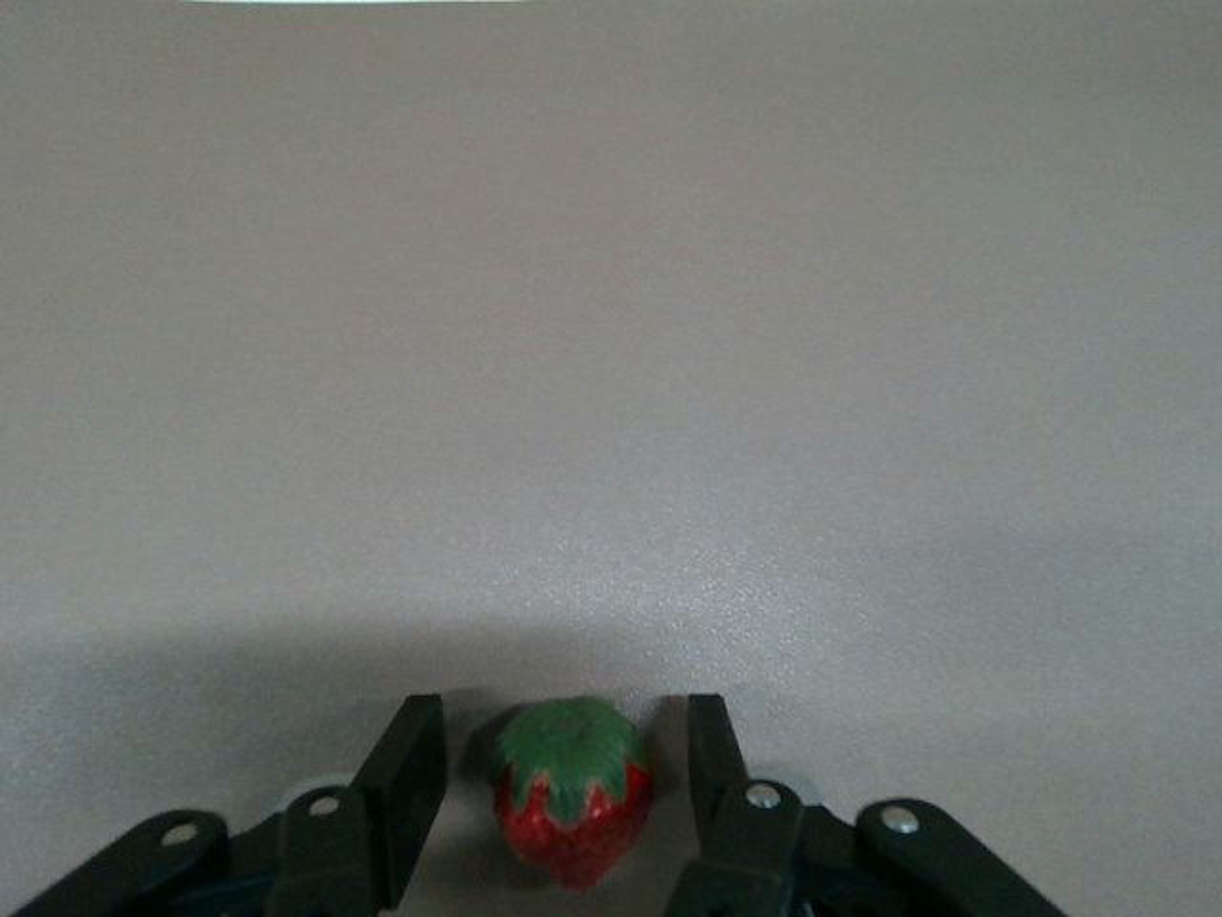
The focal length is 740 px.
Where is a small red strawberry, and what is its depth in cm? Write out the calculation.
Location: (575, 784)
Edge pixels: (509, 724), (630, 846)
Size in pixels = √((630 − 509)² + (846 − 724)²) = 172 px
Physical size ≈ 3.2 cm
Depth = focal length × physical size / size in pixels = 740 × 3.2 / 172 = 13.8 cm
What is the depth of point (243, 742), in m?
0.153
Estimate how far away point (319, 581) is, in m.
0.163
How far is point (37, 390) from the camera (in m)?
0.168
